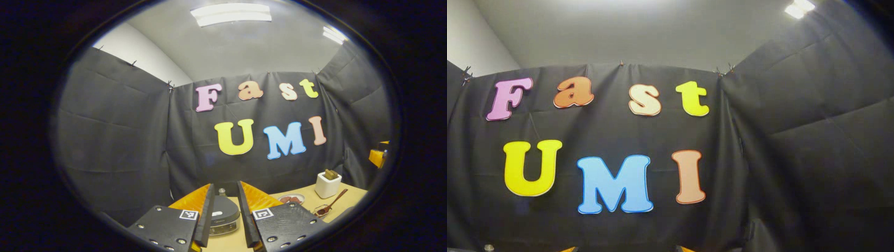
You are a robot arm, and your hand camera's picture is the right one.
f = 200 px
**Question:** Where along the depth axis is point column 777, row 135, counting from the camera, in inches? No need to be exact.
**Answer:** The depth is 36 in.

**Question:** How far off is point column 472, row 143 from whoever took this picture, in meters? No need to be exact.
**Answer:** Its depth is about 0.69 m.

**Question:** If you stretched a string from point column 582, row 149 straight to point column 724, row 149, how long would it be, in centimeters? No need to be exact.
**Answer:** Roughly 77 cm.

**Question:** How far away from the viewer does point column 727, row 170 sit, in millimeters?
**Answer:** Roughly 1042 mm.

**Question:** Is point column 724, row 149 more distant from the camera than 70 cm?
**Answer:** Yes.

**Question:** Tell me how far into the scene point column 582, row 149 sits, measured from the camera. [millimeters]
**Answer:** Estimated at 894 mm.

